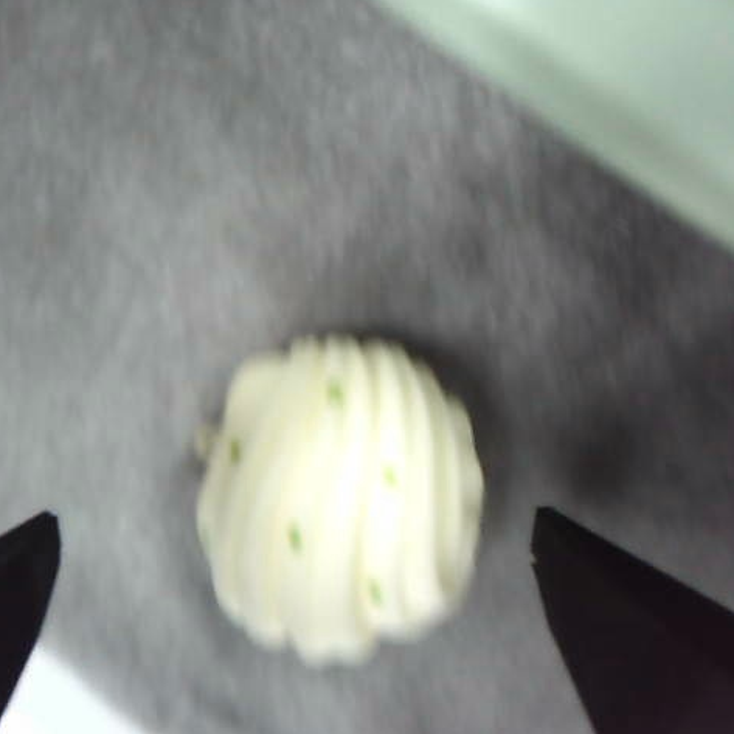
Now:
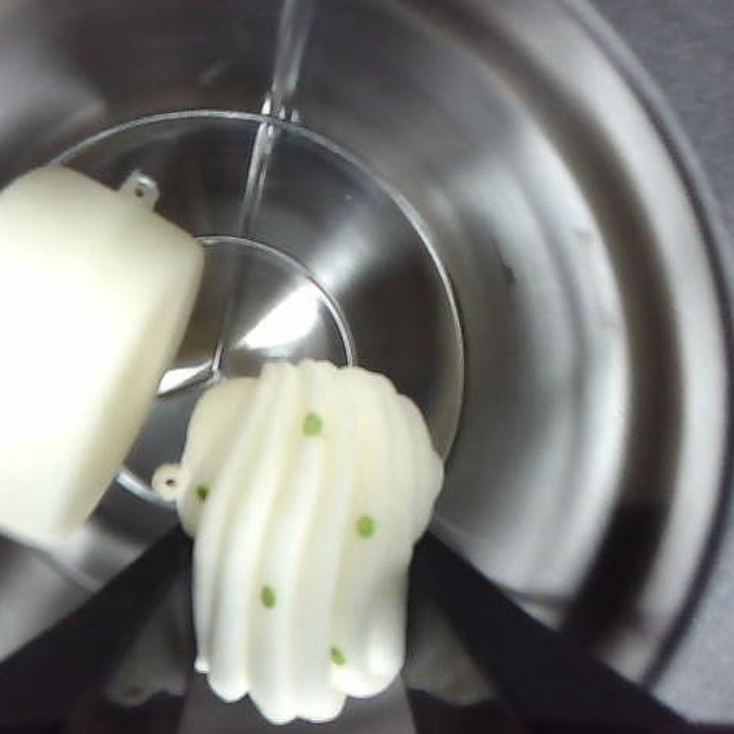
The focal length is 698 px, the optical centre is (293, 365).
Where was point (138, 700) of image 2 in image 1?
on the gripper
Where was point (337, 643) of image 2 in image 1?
moved
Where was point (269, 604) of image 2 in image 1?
moved
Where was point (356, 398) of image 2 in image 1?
moved
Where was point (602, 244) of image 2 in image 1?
out of view
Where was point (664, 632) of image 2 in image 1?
out of view
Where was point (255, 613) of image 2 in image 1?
moved
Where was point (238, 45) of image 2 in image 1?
out of view
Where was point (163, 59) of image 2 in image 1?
out of view
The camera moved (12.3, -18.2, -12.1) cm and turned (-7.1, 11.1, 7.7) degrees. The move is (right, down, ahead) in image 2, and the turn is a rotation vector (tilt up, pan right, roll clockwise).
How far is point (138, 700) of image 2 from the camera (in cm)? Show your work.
Match in image 1: it moves with the camera, so can't triangulate
Estimated depth ≈ 8.6 cm
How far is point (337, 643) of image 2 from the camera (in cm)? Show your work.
Match in image 1: it moved, so can't triangulate
Estimated depth ≈ 10.1 cm
